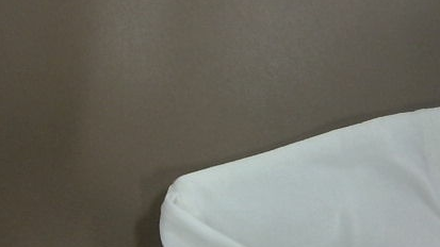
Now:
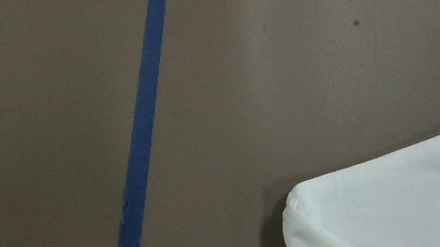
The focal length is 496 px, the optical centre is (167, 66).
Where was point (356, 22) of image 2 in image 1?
out of view
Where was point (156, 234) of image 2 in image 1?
out of view
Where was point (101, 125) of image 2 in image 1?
out of view
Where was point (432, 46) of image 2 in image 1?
out of view
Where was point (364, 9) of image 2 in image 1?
out of view
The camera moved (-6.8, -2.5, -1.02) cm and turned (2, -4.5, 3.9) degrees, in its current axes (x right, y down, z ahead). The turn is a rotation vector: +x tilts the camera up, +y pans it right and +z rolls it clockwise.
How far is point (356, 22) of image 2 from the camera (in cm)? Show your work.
Match in image 1: out of view, so can't triangulate
Depth by eye ≈ 29.6 cm
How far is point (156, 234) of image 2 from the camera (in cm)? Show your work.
Match in image 1: out of view, so can't triangulate
Depth by eye ≈ 22.3 cm
